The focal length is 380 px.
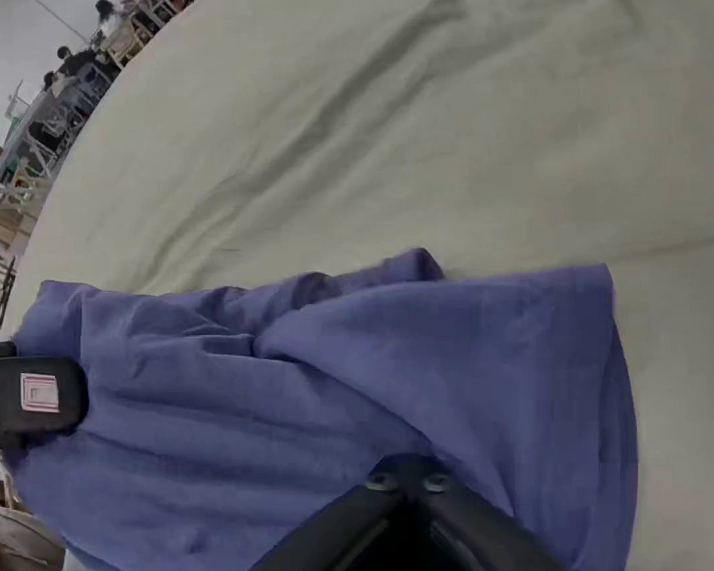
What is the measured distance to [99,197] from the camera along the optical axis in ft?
1.651

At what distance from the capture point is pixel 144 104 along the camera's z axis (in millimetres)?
598

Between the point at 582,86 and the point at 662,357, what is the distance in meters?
0.137

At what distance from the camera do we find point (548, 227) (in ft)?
0.447

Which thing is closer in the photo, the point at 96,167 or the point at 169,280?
the point at 169,280

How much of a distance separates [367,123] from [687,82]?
18.2 centimetres

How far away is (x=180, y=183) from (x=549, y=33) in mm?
322

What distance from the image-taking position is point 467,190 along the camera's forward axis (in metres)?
0.162

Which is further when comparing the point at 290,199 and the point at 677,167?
the point at 290,199

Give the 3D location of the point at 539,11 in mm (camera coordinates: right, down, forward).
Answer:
(112, -181, 184)

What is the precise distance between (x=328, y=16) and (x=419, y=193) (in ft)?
0.929

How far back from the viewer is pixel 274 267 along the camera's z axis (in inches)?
8.14

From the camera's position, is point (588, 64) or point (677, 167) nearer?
point (677, 167)

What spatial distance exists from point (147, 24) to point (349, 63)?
6016mm

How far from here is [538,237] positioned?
137mm

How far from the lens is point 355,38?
0.893 feet

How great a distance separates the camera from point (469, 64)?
0.193 m

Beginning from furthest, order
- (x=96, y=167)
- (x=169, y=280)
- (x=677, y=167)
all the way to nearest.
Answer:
(x=96, y=167)
(x=169, y=280)
(x=677, y=167)

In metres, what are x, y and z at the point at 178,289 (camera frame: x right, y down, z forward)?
(-0.129, 0.002, 0.255)

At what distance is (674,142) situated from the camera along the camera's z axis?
0.383 ft

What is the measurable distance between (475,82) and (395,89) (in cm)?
5.2

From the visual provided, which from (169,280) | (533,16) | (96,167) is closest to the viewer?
(533,16)

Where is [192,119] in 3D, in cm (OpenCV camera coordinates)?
(-19.5, -19.1, 39.0)
